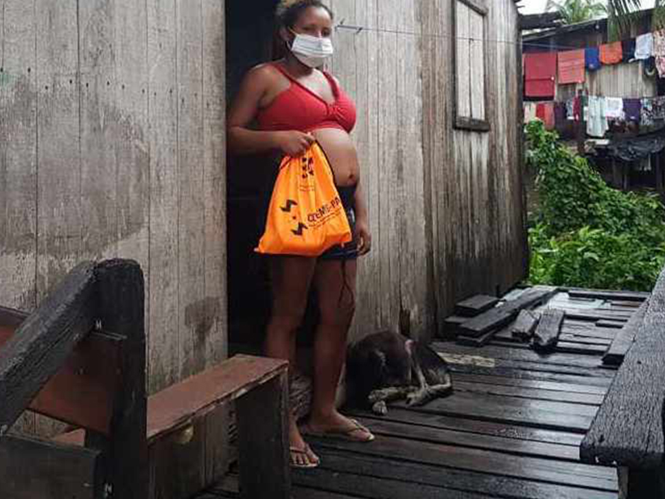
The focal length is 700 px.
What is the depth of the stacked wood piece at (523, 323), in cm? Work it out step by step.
Edge pixels: (533, 309), (521, 340)
Real size ≈ 27.3 cm
Apparent size = √((533 − 521)² + (340 − 309)²) = 33 px
Depth = focal length × real size ÷ apparent size = 700 × 27.3 ÷ 33 = 579.1 cm
